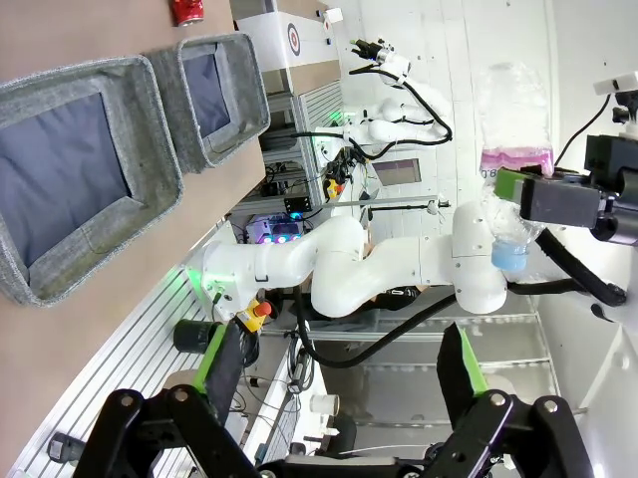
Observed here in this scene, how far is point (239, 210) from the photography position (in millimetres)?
2124

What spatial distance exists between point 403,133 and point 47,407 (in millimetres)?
1763

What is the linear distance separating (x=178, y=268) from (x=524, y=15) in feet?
10.380

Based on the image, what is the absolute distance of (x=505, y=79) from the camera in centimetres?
21.8

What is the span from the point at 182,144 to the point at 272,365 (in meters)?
0.808

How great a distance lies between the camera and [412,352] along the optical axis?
127.79 inches

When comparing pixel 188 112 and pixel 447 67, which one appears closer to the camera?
pixel 188 112

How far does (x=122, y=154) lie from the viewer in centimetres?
45.5

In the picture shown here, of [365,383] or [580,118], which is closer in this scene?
[580,118]

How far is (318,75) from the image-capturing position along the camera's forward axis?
204.4 centimetres

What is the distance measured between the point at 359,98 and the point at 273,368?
2539 mm

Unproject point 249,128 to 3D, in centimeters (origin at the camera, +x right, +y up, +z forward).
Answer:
(-16.4, 25.9, 77.4)

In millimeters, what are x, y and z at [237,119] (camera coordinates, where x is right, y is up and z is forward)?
(-192, 281, 770)

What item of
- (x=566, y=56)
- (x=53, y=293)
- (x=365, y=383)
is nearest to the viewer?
(x=53, y=293)

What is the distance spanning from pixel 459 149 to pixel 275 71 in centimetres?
206.7

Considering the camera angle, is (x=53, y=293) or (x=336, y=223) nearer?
(x=53, y=293)

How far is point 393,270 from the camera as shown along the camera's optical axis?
2.373 feet

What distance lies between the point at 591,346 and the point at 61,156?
9.886 feet

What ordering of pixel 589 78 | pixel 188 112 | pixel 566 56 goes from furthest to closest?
pixel 566 56 > pixel 589 78 > pixel 188 112

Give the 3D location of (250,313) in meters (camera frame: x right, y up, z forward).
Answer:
(-0.206, -0.197, 1.004)

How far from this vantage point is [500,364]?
287.8cm

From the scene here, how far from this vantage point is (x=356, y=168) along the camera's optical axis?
7.936ft

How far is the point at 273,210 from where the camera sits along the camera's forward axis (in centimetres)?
214.3
